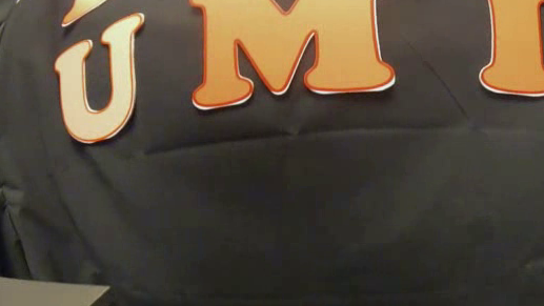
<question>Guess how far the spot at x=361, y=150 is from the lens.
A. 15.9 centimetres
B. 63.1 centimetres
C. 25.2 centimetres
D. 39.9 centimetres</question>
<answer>B</answer>
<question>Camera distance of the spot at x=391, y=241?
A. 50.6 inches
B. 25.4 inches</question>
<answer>B</answer>
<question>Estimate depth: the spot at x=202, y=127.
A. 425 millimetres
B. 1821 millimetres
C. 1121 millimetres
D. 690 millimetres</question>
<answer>D</answer>
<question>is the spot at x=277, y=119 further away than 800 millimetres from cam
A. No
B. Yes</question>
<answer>A</answer>
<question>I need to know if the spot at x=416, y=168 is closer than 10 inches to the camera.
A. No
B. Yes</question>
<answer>A</answer>
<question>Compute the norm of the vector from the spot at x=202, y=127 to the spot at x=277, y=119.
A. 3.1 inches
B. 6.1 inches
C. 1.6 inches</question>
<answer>B</answer>
